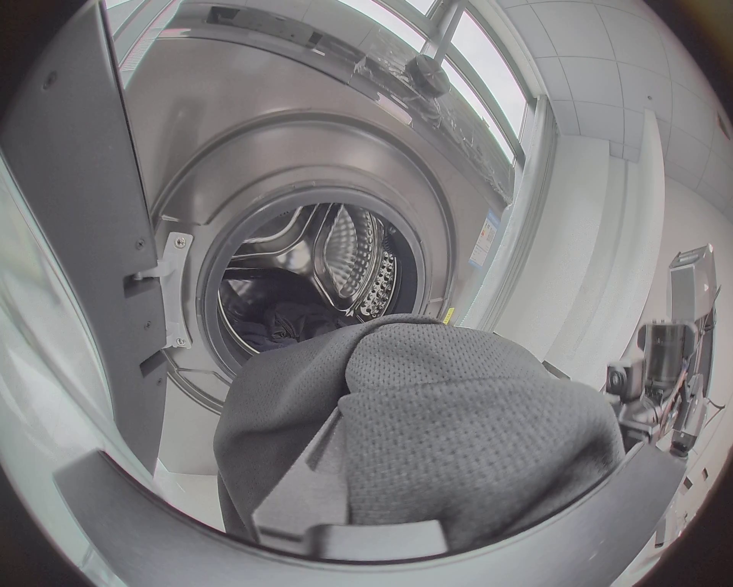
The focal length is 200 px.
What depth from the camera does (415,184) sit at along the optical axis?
22.7cm

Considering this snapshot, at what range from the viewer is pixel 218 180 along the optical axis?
0.135 metres

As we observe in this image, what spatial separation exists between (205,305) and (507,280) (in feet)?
7.350

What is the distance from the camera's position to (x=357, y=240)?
550 millimetres

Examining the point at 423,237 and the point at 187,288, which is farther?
the point at 423,237

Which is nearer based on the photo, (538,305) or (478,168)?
(478,168)

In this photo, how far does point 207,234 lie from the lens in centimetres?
14.9

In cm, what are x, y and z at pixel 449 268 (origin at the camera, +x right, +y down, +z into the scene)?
(14.4, -4.2, 32.5)

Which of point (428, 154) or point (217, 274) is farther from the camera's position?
point (428, 154)

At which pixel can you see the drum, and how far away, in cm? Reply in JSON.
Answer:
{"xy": [343, 260], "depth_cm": 55.0}

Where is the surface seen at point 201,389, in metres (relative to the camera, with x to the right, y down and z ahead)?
(-0.222, 0.131, 0.203)

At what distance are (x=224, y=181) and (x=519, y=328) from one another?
264.2cm

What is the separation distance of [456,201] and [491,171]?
0.310 ft

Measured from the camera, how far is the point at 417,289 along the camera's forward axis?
12.26 inches

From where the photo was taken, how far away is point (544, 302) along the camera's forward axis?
170.5 centimetres

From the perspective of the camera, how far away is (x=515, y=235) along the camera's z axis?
1.503 m

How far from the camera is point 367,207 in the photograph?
0.695ft

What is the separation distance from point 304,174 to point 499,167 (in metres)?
0.334

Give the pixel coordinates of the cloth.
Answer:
(458, 412)
